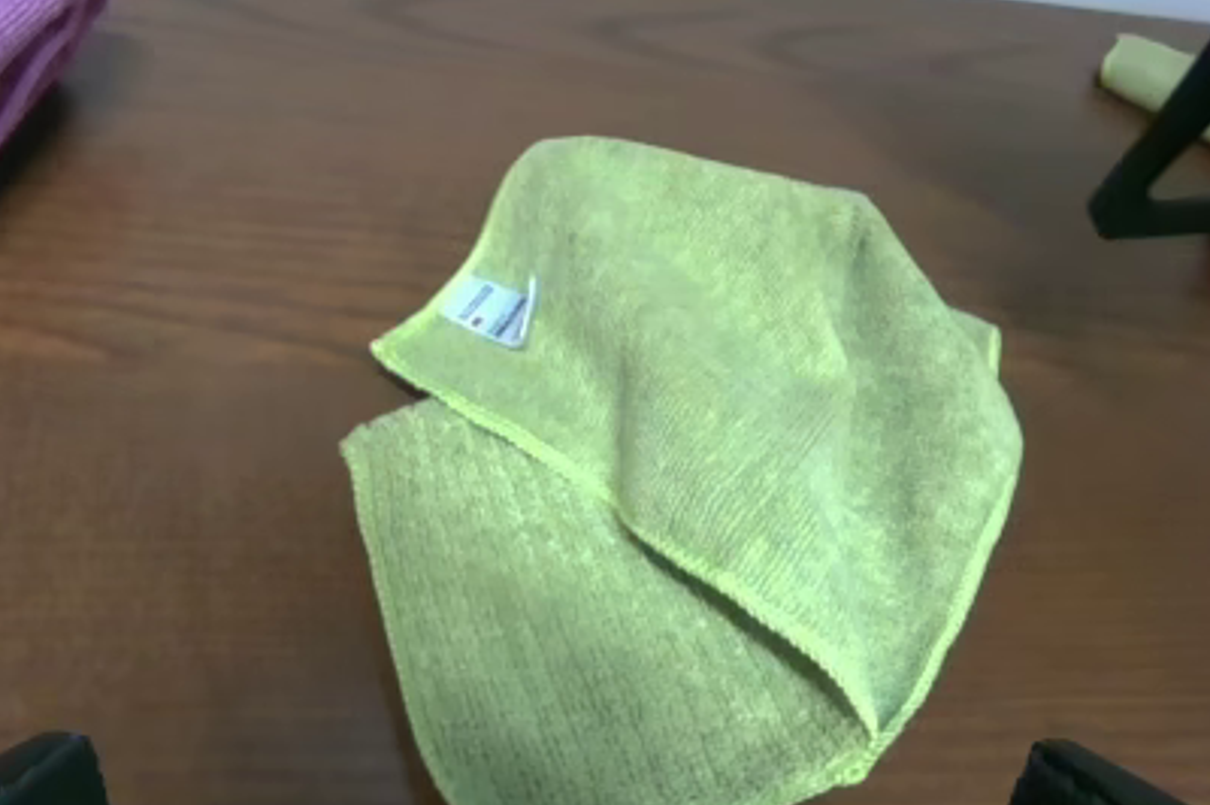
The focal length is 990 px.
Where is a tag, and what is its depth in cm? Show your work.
Position in the image: (485, 307)
Endpoints: (443, 309), (530, 313)
Apparent size = √((530 − 443)² + (313 − 309)²) = 87 px
True size ≈ 2.9 cm
Distance = focal length × true size / apparent size = 990 × 2.9 / 87 = 33.0 cm
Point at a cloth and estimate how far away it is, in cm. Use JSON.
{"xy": [685, 497], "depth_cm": 27.3}
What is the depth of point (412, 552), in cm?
26.1
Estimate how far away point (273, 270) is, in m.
0.336
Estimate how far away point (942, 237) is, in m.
0.421
